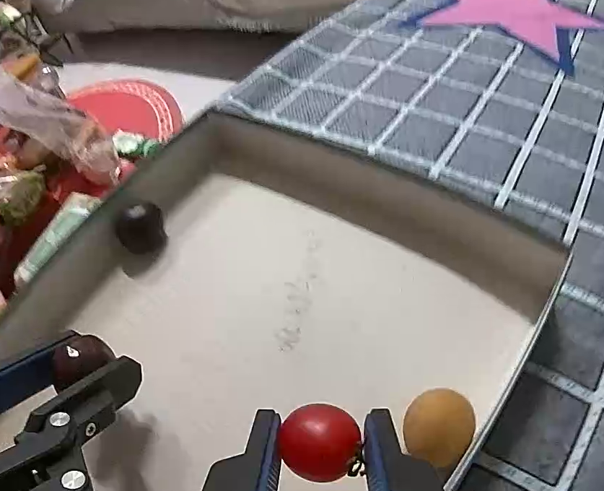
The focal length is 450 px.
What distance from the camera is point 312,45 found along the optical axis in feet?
1.100

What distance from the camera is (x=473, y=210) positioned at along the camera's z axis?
0.565ft

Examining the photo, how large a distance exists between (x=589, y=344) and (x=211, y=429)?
16.1 centimetres

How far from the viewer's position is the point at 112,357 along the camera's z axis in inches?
6.31

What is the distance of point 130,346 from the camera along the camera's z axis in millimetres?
198

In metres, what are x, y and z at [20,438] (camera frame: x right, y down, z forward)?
(-0.087, 0.054, 0.106)

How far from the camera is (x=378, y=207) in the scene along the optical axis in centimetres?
20.6

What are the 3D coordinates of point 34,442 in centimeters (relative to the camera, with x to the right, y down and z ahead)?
(-8.0, 5.4, 10.4)

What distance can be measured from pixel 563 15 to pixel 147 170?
38.8 centimetres

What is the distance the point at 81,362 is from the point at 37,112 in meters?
0.527

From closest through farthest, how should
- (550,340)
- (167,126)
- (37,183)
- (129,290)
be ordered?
1. (550,340)
2. (129,290)
3. (37,183)
4. (167,126)

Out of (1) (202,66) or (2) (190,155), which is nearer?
(2) (190,155)

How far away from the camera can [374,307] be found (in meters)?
0.184

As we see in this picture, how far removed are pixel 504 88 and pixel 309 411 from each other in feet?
0.838

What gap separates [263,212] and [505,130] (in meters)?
0.150

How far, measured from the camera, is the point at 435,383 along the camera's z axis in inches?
6.24

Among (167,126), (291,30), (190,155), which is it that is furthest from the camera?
(291,30)

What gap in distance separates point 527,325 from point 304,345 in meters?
0.094

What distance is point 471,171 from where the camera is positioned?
0.224 m

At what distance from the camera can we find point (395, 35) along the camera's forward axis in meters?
0.330

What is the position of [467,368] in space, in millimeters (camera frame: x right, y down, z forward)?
(65, 46, 159)

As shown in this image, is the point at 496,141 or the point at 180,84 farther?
the point at 180,84

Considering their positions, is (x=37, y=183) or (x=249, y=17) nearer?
(x=37, y=183)
